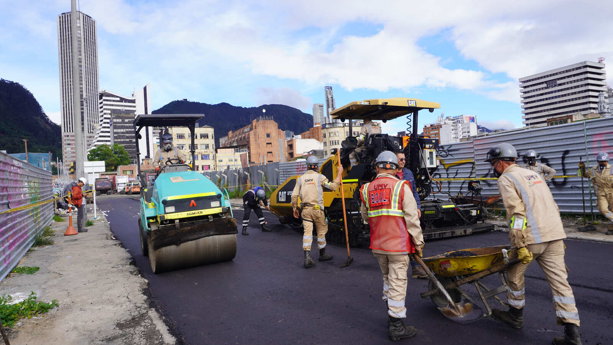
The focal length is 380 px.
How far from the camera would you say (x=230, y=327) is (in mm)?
4043

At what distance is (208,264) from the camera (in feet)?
22.2

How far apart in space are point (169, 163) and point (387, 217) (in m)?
4.96

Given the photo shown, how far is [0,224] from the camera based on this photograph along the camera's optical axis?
20.2 ft

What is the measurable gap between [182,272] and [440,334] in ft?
14.5

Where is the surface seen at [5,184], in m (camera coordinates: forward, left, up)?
(7.11, 5.69, -0.22)

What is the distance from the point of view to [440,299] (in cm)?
411

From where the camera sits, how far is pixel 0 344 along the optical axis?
377 cm

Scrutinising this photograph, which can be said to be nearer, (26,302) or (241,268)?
(26,302)

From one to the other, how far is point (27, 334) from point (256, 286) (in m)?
2.67

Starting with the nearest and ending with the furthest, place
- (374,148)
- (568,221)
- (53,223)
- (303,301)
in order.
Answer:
(303,301), (374,148), (568,221), (53,223)

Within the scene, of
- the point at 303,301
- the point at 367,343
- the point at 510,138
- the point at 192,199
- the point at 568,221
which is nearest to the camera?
the point at 367,343

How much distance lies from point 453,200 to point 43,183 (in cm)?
1357

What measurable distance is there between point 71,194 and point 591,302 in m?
13.8

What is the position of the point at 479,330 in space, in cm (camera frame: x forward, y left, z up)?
(363, -167, -153)

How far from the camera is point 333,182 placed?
21.3ft

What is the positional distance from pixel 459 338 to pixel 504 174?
1612mm

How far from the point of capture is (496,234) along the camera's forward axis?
8.15 metres

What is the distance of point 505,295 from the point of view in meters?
4.47

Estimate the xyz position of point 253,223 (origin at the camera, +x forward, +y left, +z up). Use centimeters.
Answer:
(1240, 175, -169)

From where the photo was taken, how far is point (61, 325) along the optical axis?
4.21 meters

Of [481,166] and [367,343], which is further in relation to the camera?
[481,166]

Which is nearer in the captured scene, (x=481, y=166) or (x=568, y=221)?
(x=568, y=221)
